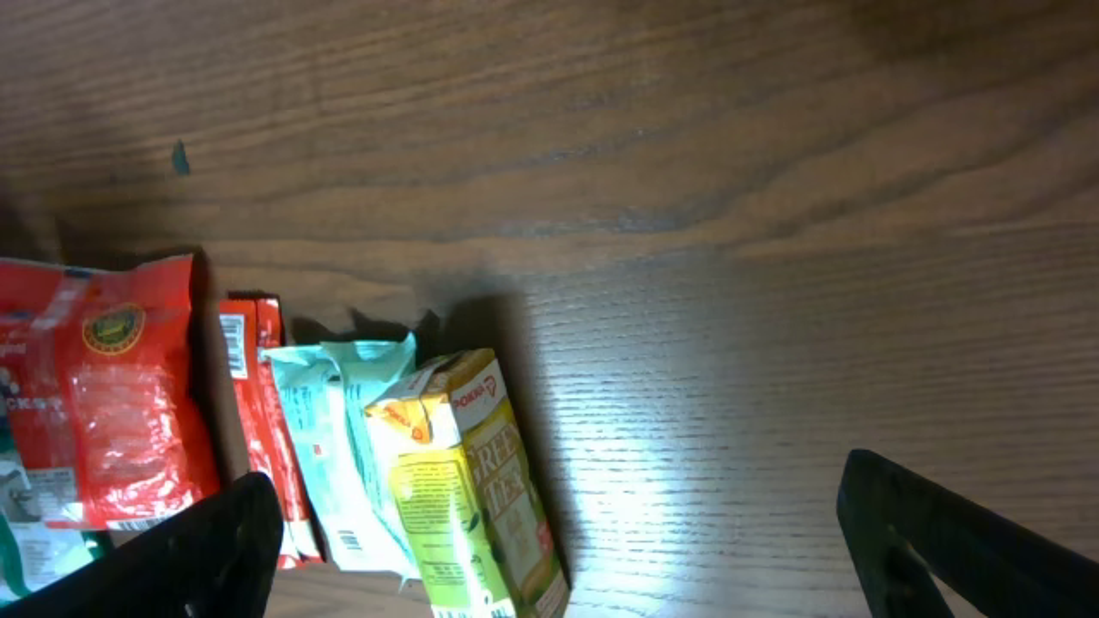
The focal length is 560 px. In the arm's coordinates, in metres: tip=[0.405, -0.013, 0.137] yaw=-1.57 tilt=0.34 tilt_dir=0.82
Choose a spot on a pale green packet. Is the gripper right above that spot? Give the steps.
Pale green packet: at (333, 376)
Going straight down, the gripper lands at: (634, 323)
Gap right in the picture ~ -0.132 m
Gap up in the picture ~ -0.029 m
Picture right, in the arm's axes = (cos(yaw), sin(yaw)) = (cos(-1.57), sin(-1.57)) = (0.001, -1.000)
Picture up, in the arm's axes = (-sin(yaw), cos(yaw)) = (1.000, 0.001)
Move = gap right * picture right + gap up * picture up = -0.132 * (0.001, -1.000) + (-0.029) * (1.000, 0.001) = (-0.029, 0.132) m
Goal = tip + move = (0.405, -0.013) + (-0.029, 0.132) = (0.376, 0.119) m
Length of the move = sqrt((-0.029)**2 + 0.132**2) = 0.135 m
Lined up (within 0.02 m)? 0.135 >= 0.02, so no
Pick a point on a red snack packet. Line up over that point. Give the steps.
Red snack packet: at (249, 318)
Going straight down, the gripper lands at: (634, 323)
Gap right in the picture ~ -0.192 m
Gap up in the picture ~ -0.010 m
Picture right, in the arm's axes = (cos(yaw), sin(yaw)) = (cos(-1.57), sin(-1.57)) = (0.001, -1.000)
Picture up, in the arm's axes = (-sin(yaw), cos(yaw)) = (1.000, 0.001)
Move = gap right * picture right + gap up * picture up = -0.192 * (0.001, -1.000) + (-0.010) * (1.000, 0.001) = (-0.010, 0.192) m
Goal = tip + move = (0.405, -0.013) + (-0.010, 0.192) = (0.395, 0.179) m
Length of the move = sqrt((-0.010)**2 + 0.192**2) = 0.192 m
Lined up already (within 0.02 m)? 0.192 >= 0.02, so no
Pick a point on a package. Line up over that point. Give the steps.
Package: at (112, 440)
Going straight down, the gripper lands at: (634, 323)
Gap right in the picture ~ -0.257 m
Gap up in the picture ~ -0.071 m
Picture right, in the arm's axes = (cos(yaw), sin(yaw)) = (cos(-1.57), sin(-1.57)) = (0.001, -1.000)
Picture up, in the arm's axes = (-sin(yaw), cos(yaw)) = (1.000, 0.001)
Move = gap right * picture right + gap up * picture up = -0.257 * (0.001, -1.000) + (-0.071) * (1.000, 0.001) = (-0.071, 0.257) m
Goal = tip + move = (0.405, -0.013) + (-0.071, 0.257) = (0.334, 0.244) m
Length of the move = sqrt((-0.071)**2 + 0.257**2) = 0.267 m
Lined up already (within 0.02 m)? 0.267 >= 0.02, so no
